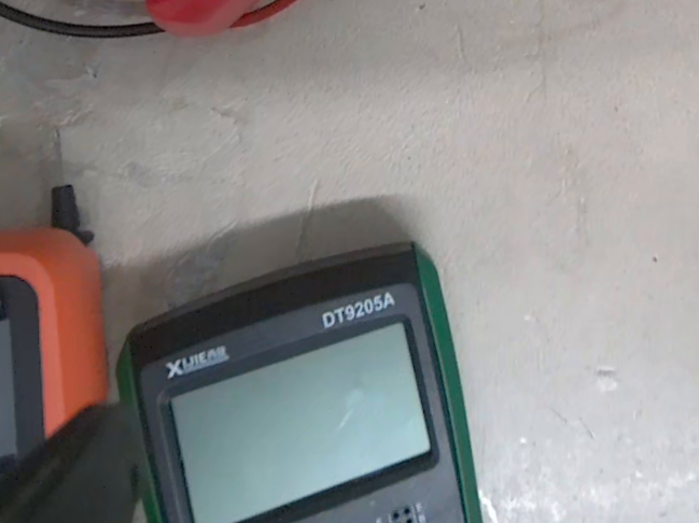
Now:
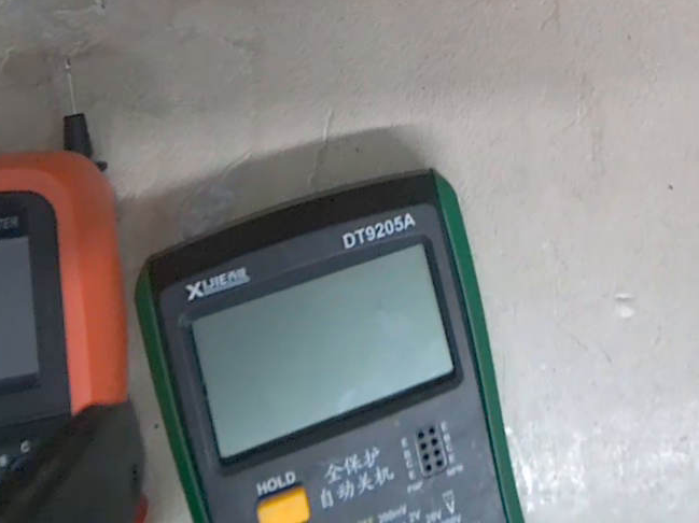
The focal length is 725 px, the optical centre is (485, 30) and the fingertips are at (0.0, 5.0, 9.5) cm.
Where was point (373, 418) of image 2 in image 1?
[348, 498]
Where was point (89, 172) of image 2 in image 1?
[74, 250]
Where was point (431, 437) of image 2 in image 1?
[406, 518]
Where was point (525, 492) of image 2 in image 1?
out of view
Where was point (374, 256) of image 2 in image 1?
[353, 335]
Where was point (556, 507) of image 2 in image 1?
out of view
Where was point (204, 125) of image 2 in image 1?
[191, 194]
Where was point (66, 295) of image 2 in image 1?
[45, 378]
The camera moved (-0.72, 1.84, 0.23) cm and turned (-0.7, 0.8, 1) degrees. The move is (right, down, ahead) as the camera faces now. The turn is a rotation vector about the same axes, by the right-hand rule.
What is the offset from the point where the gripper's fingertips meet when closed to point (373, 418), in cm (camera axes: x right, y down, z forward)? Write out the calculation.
Match in image 1: (348, 498)
Lens distortion: small, but non-square pixels can throw off triangulation
Depth by eye ≈ 18.7 cm
Right of the camera ≈ -2.9 cm
Down from the camera ≈ 9.4 cm
Offset = (right, down, depth) - fingertips = (-2.9, 9.4, 18.7) - (0.0, 5.0, 9.5) = (-2.9, 4.4, 9.2) cm
If I closed now, would that point be between the fingertips? no
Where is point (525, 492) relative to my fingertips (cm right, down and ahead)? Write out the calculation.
Match in image 1: out of view, so can't triangulate
Depth by eye ≈ 21.8 cm
Right of the camera ≈ 1.2 cm
Down from the camera ≈ 13.1 cm
Offset = (right, down, depth) - fingertips = (1.2, 13.1, 21.8) - (0.0, 5.0, 9.5) = (1.2, 8.1, 12.3) cm
If I closed now, would that point be between the fingertips? no
